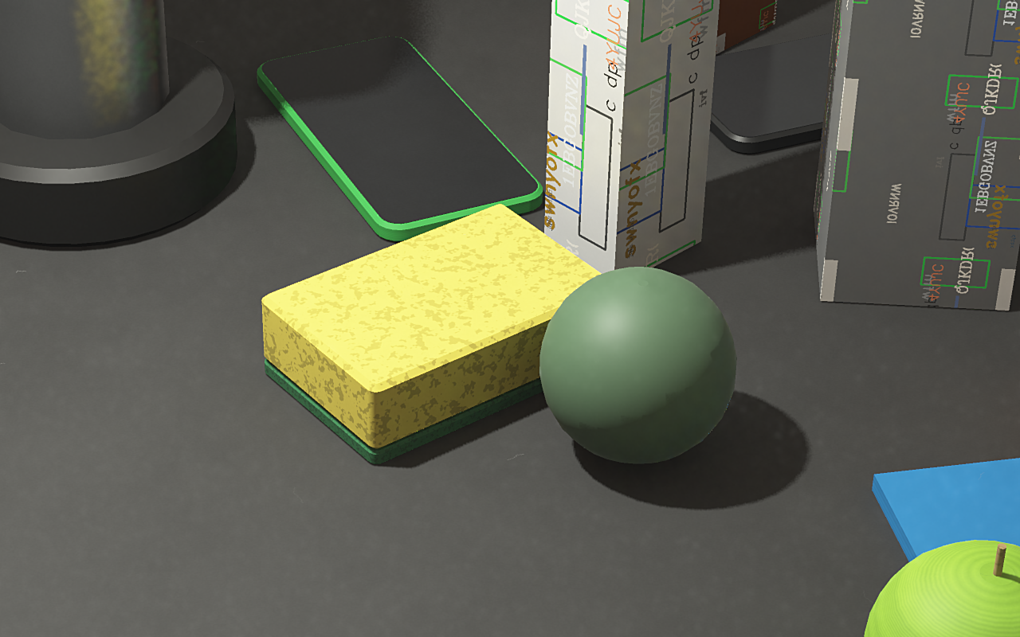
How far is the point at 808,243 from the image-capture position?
96.4 centimetres

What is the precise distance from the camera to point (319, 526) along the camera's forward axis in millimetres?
814

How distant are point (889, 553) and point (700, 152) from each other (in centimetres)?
19.6

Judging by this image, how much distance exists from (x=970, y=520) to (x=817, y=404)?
0.084 metres

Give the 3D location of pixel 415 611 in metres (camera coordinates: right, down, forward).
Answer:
(-0.030, 0.093, 0.780)

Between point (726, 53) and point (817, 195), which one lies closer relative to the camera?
point (817, 195)

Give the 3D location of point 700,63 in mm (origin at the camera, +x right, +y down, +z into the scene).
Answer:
(70, -94, 911)

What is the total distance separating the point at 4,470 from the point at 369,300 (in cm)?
13.8

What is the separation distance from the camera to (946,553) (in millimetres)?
715

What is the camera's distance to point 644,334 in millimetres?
804

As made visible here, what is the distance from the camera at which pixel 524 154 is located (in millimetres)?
1015

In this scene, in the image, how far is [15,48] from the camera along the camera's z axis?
3.053ft

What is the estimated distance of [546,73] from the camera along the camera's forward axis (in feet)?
3.518

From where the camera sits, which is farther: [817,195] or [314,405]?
[817,195]

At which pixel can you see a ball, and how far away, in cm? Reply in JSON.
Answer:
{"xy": [637, 365], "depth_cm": 80.2}

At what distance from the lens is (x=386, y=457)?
0.841 metres

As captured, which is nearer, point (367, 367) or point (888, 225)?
point (367, 367)

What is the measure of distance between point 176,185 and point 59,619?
0.753 ft
